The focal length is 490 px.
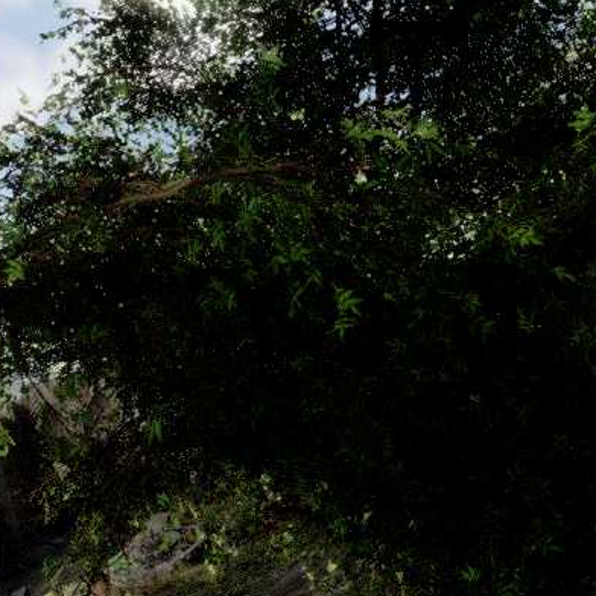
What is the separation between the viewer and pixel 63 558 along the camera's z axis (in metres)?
24.2

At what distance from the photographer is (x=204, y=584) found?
16434 mm

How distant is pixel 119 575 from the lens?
18088 mm

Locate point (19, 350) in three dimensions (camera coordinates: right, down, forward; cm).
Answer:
(-104, 20, 180)

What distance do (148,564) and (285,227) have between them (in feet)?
67.4

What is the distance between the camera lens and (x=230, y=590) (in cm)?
1535

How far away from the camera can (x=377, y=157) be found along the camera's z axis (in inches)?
59.1

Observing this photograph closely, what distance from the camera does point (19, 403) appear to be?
32082 millimetres

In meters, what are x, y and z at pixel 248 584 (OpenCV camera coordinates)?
(-1.61, 9.45, 15.45)

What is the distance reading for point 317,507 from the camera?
3.15 meters

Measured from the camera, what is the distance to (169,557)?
18.9 m

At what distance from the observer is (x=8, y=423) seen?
1221 inches

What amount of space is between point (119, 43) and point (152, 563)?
18.6 metres

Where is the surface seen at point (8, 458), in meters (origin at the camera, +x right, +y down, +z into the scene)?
(-17.85, 9.98, 29.49)
